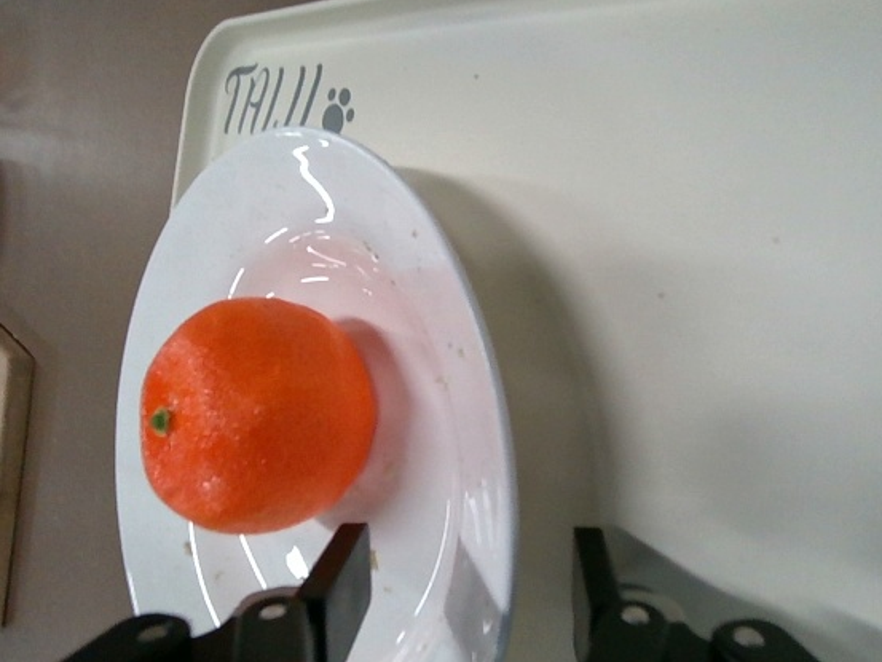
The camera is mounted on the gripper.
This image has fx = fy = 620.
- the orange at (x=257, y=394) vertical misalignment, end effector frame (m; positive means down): -0.042
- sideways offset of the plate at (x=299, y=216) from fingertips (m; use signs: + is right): -0.060
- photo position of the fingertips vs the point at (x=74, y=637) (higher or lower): higher
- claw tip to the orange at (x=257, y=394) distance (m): 0.074
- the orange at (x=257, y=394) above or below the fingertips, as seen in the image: above
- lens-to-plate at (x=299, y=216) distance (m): 0.203
